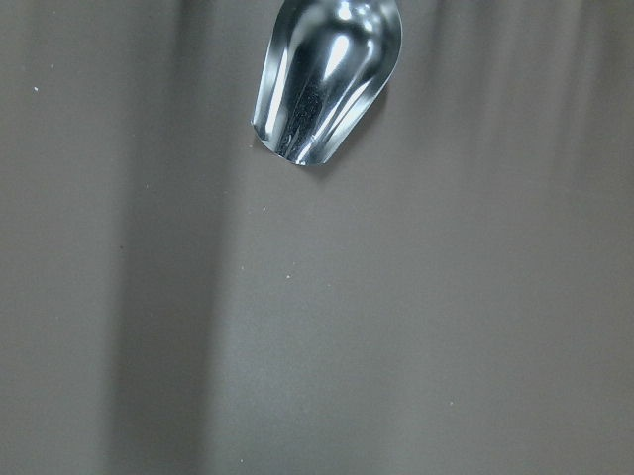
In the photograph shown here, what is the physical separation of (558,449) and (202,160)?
1.367ft

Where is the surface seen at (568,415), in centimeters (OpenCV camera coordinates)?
(23.0, 16.5, 42.1)

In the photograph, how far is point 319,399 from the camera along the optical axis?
0.41 metres

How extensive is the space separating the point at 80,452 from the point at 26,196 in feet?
0.77

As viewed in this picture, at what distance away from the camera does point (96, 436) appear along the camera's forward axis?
415 mm

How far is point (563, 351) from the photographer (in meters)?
0.41

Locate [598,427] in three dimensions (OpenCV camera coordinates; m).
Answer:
(0.260, 0.178, 0.423)

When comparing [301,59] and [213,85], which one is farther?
[213,85]

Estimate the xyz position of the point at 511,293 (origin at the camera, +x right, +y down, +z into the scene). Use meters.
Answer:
(0.171, 0.051, 0.406)

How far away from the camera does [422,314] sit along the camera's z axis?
407mm

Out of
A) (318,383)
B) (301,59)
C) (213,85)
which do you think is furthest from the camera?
(318,383)

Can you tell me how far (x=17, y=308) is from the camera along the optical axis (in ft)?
1.31

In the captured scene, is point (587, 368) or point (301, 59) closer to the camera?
point (301, 59)

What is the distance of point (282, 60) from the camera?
35.6 cm

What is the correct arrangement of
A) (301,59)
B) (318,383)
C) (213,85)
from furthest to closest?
1. (318,383)
2. (213,85)
3. (301,59)

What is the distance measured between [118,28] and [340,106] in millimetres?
194

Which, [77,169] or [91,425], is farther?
[91,425]

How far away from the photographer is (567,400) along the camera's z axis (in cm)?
41.9

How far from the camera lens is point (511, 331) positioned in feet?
1.35

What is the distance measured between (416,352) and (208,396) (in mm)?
191

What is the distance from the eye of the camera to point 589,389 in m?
0.42

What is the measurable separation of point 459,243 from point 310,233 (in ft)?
0.43

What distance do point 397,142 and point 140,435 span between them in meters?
0.35
